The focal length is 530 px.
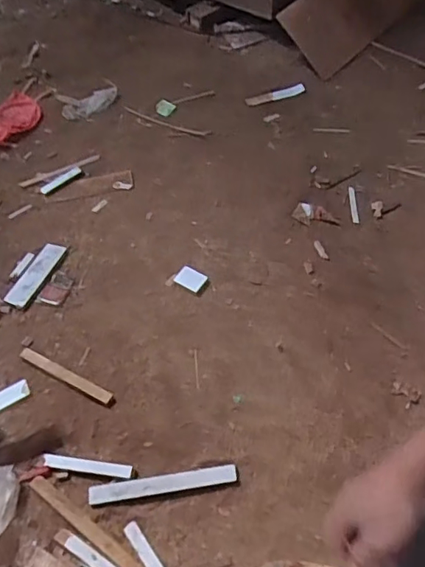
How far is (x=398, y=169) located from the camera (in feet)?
6.64

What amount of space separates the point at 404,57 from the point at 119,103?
1384mm

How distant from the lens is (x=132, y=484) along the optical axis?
1.29 metres

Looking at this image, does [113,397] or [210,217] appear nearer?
[113,397]

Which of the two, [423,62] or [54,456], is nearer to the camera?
[54,456]

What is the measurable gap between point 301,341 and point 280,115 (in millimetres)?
1094

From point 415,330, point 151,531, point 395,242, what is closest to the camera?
point 151,531

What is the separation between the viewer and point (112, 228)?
182.8cm

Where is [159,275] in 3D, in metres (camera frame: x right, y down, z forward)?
(-0.167, -0.026, 1.666)

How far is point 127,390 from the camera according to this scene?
144.3 centimetres

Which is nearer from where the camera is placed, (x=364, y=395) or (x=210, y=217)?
(x=364, y=395)

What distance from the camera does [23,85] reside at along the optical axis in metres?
2.32

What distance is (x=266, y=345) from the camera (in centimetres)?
154.5

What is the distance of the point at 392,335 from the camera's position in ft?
5.08

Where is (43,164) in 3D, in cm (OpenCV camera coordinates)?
(-66.5, -46.9, 207.5)

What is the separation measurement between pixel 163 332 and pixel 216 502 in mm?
491

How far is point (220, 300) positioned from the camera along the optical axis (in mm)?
1629

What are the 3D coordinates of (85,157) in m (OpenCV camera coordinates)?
(-0.495, -0.490, 2.047)

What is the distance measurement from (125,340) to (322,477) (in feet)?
2.15

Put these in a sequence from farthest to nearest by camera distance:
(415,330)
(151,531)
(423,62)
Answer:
(423,62) → (415,330) → (151,531)

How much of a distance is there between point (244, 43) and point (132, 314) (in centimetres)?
155.5

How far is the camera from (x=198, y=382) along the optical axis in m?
1.46

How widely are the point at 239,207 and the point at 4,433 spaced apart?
1021mm
